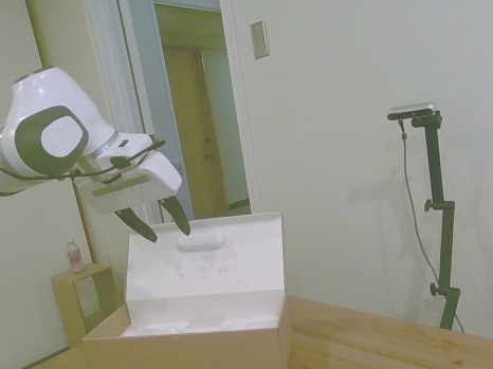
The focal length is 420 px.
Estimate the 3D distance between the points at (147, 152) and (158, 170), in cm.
3.7
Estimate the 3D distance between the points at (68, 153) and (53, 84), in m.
0.110
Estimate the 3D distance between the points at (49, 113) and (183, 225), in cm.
28.9
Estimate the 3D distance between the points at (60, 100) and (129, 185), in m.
0.168
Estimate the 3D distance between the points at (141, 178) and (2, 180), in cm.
19.5
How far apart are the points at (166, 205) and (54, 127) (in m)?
0.223
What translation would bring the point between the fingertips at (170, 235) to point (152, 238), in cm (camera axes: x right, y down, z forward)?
-3.9, 0.6, 1.2
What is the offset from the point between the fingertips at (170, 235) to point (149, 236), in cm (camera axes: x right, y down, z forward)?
-4.3, 0.2, 0.6
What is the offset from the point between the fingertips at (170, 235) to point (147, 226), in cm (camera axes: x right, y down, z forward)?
-4.7, -1.7, 0.5
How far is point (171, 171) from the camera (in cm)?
70.1
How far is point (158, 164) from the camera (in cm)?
68.1
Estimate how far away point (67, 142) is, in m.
0.587
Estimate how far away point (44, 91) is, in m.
0.593
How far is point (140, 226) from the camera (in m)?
0.804
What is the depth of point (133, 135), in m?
0.688
